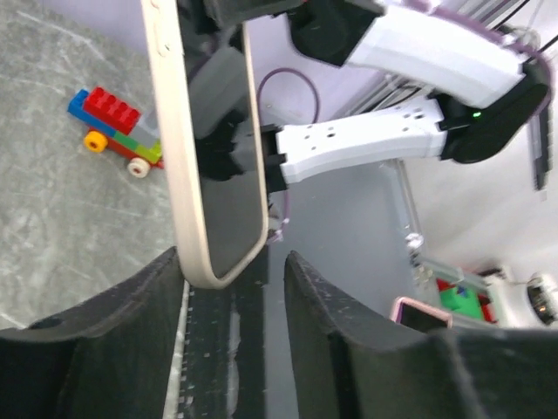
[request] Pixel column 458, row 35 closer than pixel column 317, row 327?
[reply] nope
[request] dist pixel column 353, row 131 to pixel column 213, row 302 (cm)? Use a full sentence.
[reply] The Euclidean distance from pixel column 353, row 131 to pixel column 213, row 302 measures 28.2 cm.
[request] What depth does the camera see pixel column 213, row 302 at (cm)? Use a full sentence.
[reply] From where the picture was taken, pixel column 213, row 302 is about 49.5 cm away.
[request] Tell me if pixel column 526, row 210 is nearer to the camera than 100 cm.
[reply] nope
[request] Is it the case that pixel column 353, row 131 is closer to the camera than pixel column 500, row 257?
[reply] yep
